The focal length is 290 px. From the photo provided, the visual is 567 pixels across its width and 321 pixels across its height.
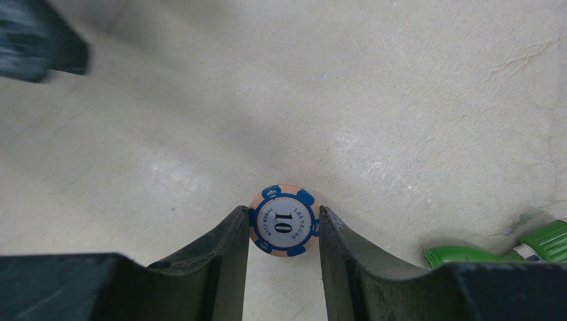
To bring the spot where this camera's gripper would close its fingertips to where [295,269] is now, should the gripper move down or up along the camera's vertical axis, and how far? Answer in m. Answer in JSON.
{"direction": "down", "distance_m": 0.041}

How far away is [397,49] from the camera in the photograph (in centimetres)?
17.2

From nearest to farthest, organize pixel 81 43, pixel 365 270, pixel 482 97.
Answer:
pixel 365 270, pixel 81 43, pixel 482 97

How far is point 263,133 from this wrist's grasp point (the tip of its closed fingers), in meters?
0.058

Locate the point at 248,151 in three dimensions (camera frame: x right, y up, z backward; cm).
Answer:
(-2.6, 0.8, -18.3)

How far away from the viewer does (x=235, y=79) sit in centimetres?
18.0

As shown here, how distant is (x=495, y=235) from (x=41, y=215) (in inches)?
11.70

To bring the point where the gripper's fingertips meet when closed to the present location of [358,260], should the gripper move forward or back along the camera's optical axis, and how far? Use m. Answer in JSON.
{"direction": "back", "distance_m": 0.071}

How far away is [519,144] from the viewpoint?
0.173 metres

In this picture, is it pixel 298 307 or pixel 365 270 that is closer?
pixel 365 270

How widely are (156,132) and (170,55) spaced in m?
0.049

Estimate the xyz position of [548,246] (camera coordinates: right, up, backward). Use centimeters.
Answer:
(13.7, -4.3, -15.1)

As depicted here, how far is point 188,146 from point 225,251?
0.115 m

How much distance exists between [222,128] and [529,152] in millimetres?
187

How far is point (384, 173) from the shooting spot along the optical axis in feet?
0.587

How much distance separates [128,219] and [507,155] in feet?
0.799

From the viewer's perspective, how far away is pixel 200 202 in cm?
18.8

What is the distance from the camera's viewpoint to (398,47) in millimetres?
172

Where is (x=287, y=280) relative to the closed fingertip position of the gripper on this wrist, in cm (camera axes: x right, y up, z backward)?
(0.1, -4.9, -4.0)

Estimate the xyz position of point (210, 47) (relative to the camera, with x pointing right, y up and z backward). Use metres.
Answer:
(-0.048, 0.072, -0.179)

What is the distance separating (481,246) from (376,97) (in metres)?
0.113

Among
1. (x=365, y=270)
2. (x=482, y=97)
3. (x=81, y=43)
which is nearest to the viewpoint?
(x=365, y=270)

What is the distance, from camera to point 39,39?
0.065 metres

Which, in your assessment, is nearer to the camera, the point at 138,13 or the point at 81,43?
the point at 81,43

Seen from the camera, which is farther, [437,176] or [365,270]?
[437,176]

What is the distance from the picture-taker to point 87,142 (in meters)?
0.189

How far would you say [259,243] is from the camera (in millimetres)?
151
